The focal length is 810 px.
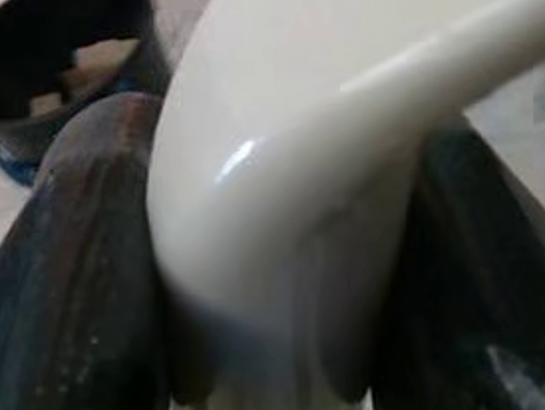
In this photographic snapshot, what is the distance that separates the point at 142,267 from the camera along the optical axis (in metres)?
0.066

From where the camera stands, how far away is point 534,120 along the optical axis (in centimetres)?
106.0

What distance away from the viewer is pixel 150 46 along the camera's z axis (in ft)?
3.107

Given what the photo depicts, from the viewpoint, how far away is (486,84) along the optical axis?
82mm

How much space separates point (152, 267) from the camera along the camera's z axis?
6.7cm

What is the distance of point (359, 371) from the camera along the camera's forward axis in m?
0.075

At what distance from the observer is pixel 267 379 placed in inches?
2.82

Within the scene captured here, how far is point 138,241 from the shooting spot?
0.219 ft

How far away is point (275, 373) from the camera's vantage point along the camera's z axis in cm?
7.1
